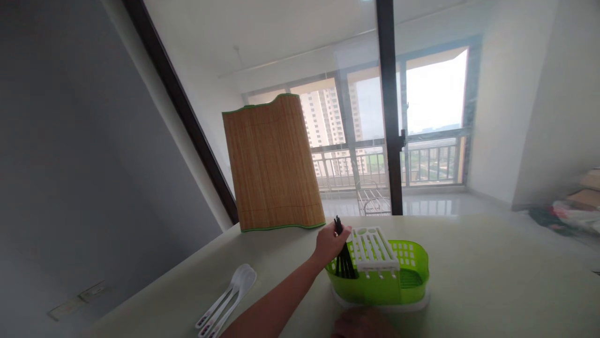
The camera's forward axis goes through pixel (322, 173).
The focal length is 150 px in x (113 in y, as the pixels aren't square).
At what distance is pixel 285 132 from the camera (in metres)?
0.701

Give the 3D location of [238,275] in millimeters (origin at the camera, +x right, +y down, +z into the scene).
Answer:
(-260, 420, 458)

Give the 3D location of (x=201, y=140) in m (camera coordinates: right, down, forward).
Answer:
(-0.785, -0.285, 0.956)

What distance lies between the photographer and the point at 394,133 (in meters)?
0.701

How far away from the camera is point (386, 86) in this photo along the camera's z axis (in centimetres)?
62.7

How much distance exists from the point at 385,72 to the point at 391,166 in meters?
0.537

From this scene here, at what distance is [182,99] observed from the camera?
2.795 ft

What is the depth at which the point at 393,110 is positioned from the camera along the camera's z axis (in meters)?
0.661

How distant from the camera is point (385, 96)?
639 mm

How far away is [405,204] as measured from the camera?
2.719m

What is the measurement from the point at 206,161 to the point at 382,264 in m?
1.203

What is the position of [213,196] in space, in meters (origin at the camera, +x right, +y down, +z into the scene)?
(-0.775, 0.215, 1.044)

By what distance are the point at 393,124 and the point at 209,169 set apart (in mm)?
1191

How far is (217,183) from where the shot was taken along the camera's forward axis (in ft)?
3.453

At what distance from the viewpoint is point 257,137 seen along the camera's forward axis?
73.7 cm
